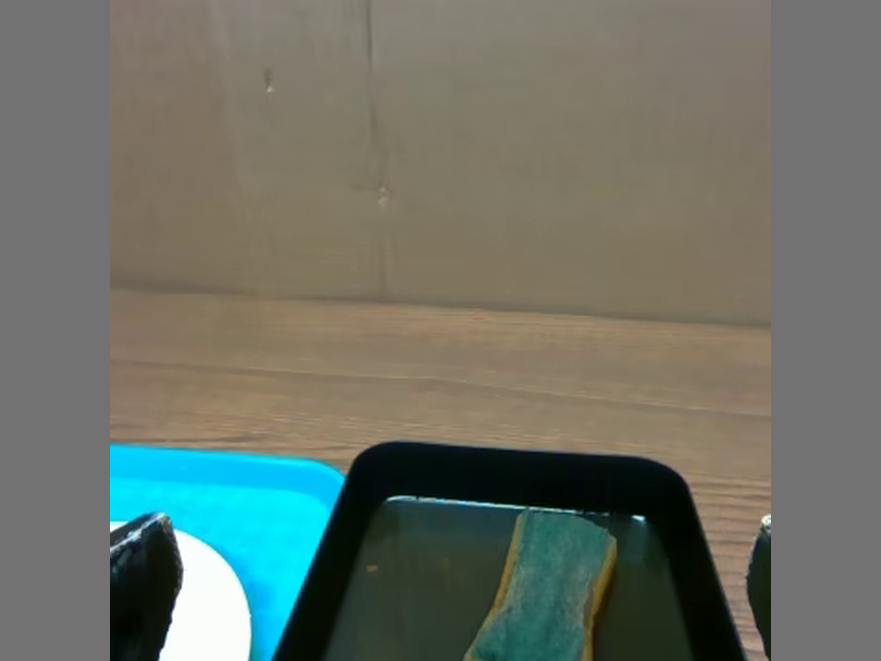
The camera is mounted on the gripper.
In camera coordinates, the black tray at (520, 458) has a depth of 34.8 centimetres.
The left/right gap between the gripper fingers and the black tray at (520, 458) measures 3.3 centimetres right.
